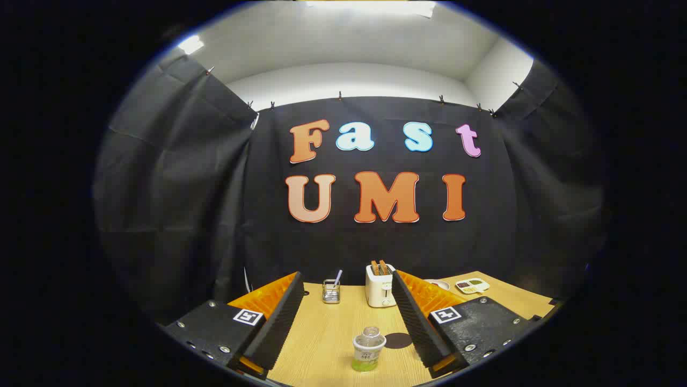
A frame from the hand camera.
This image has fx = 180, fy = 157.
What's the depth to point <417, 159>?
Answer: Approximately 95.0 cm
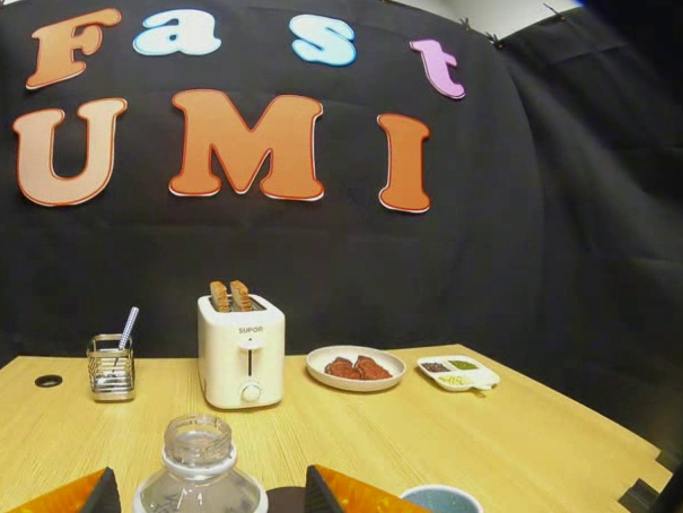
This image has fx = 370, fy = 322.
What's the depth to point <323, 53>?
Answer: Approximately 88.5 cm
